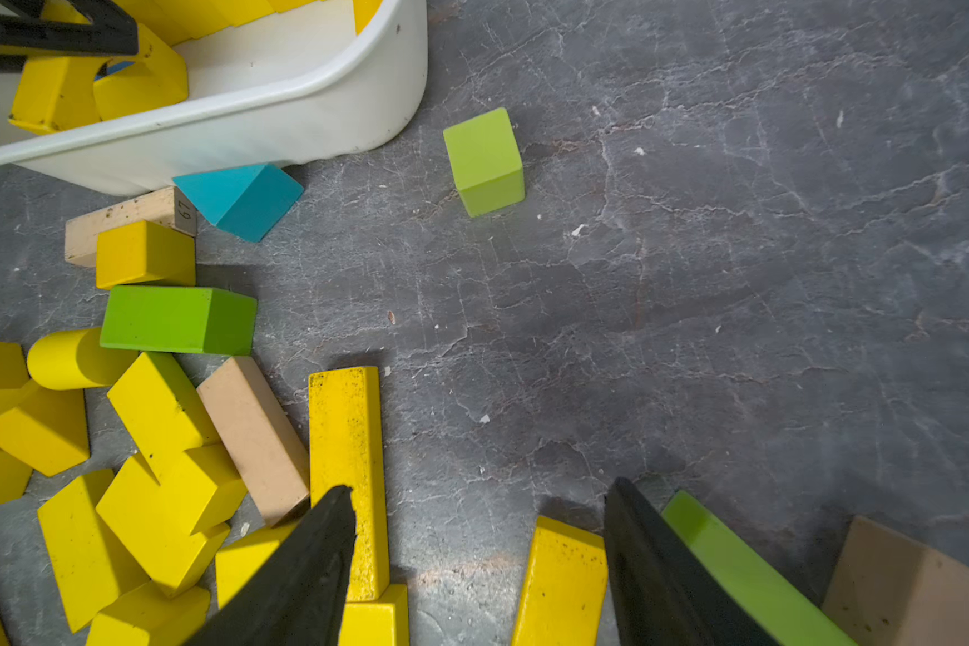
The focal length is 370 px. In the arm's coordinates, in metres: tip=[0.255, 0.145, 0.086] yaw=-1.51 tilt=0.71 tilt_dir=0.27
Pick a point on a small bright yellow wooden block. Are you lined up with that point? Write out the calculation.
Small bright yellow wooden block: pixel (344, 391)
Where the gripper would land, going straight down: (507, 461)
Error right in the image: about -0.073 m
Error up in the image: about 0.029 m
Image right, in the arm's axes = (cos(yaw), sin(yaw)) = (cos(-1.51), sin(-1.51)) = (0.061, -0.998)
Image up, in the arm's axes = (-sin(yaw), cos(yaw)) = (0.998, 0.061)
Move = error right * image right + error up * image up = -0.073 * (0.061, -0.998) + 0.029 * (0.998, 0.061) = (0.024, 0.075) m
New position = tip + move = (0.255, 0.145) + (0.024, 0.075) = (0.279, 0.220) m
Length of the move = sqrt(0.024^2 + 0.075^2) = 0.079 m
Lined up (within 0.02 m)? 0.079 >= 0.02, so no
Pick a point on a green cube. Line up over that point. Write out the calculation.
Green cube: pixel (481, 143)
Where the gripper would land, going straight down: (507, 461)
Error right in the image: about -0.006 m
Error up in the image: about 0.129 m
Image right, in the arm's axes = (cos(yaw), sin(yaw)) = (cos(-1.51), sin(-1.51)) = (0.061, -0.998)
Image up, in the arm's axes = (-sin(yaw), cos(yaw)) = (0.998, 0.061)
Move = error right * image right + error up * image up = -0.006 * (0.061, -0.998) + 0.129 * (0.998, 0.061) = (0.128, 0.014) m
New position = tip + move = (0.255, 0.145) + (0.128, 0.014) = (0.383, 0.159) m
Length of the move = sqrt(0.128^2 + 0.014^2) = 0.129 m
Lined up already (within 0.02 m)? 0.129 >= 0.02, so no
